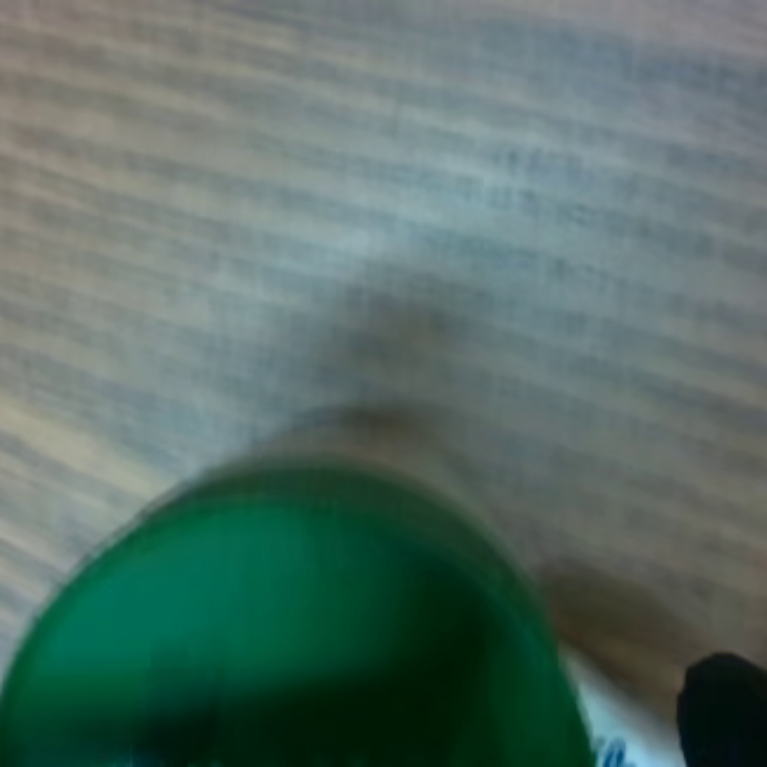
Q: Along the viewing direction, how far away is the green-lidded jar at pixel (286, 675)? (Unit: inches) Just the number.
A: 3.1
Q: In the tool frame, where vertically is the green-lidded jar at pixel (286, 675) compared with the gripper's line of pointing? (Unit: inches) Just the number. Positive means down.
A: -0.6
